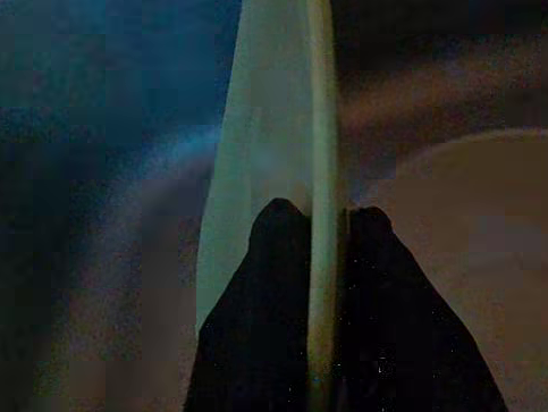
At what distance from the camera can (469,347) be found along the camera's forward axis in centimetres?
6.2

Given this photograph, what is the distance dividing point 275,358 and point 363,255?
2.3cm

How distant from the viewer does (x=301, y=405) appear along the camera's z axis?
6.0cm

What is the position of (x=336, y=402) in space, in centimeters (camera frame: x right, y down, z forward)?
(0.9, 2.8, 6.5)

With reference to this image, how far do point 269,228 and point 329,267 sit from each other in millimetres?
16

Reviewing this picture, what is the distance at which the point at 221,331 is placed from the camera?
0.207 feet

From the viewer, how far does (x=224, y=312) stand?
6.6 cm

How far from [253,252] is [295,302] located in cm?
1.3

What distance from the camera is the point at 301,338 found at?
6.2 cm

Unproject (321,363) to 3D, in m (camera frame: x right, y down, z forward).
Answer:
(0.007, 0.022, 0.064)

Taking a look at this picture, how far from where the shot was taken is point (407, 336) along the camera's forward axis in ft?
0.20

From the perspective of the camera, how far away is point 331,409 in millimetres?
64

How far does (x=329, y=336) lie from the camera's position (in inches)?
2.52

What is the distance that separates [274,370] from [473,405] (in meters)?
0.03

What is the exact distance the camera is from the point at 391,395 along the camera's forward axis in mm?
58

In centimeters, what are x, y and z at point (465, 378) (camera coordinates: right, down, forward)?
(2.5, 2.2, 5.8)
